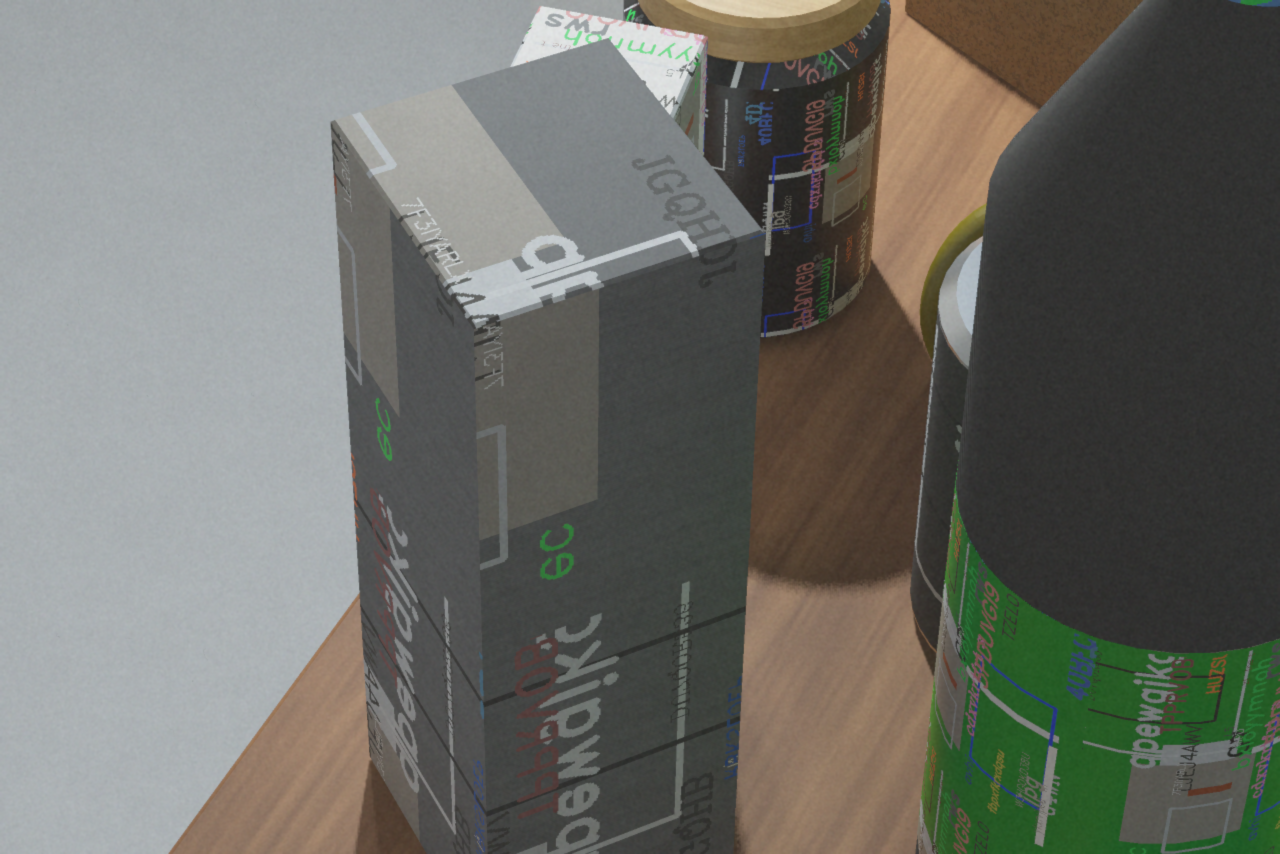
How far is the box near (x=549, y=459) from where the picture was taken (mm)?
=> 725 mm
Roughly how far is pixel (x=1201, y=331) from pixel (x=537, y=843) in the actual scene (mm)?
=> 239 mm
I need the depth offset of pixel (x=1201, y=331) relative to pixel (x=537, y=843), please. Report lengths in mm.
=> -167 mm
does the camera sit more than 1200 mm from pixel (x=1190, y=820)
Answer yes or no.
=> no
